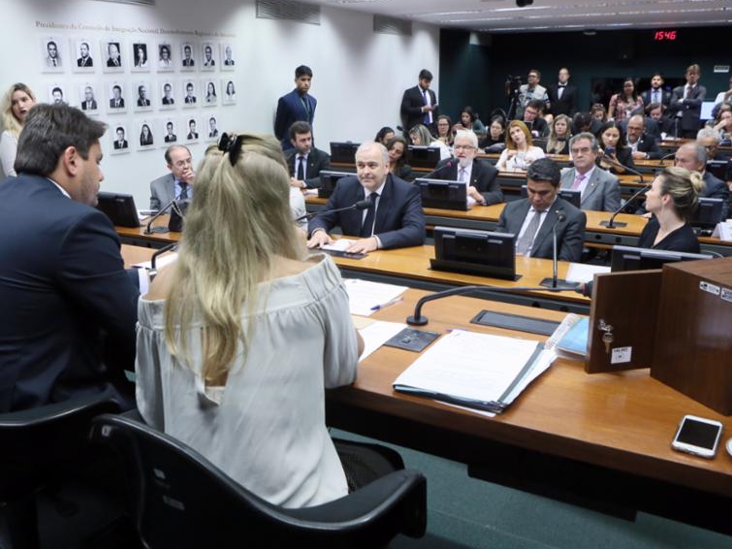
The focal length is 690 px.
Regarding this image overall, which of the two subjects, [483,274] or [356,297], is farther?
[483,274]

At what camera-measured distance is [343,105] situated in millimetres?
10587

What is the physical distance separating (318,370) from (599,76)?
18.0 m

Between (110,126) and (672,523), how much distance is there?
5.96 meters

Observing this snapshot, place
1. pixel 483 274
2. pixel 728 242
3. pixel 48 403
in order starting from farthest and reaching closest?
pixel 728 242, pixel 483 274, pixel 48 403

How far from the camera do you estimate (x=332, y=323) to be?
1415 mm

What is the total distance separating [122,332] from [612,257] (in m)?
1.92

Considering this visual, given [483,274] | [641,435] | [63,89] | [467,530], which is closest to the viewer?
[641,435]

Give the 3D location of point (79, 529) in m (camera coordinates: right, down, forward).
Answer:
(-0.99, 0.88, 2.35)

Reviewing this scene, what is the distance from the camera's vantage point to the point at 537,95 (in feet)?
42.9

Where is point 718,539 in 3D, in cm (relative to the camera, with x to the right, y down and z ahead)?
(117, 88, 238)

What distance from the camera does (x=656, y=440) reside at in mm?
1444

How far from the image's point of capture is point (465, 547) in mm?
2306

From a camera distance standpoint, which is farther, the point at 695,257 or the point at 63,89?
the point at 63,89

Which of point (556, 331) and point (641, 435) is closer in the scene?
point (641, 435)

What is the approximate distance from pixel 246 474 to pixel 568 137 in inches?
291

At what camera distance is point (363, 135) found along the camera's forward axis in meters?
11.3

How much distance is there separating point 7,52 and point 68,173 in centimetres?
463

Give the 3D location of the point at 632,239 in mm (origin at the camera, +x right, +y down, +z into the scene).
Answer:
(1625, -218, 4300)

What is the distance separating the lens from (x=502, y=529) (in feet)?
7.93

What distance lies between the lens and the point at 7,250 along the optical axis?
5.46ft

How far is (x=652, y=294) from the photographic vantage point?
1740 mm

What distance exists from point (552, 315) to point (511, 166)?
5146 millimetres
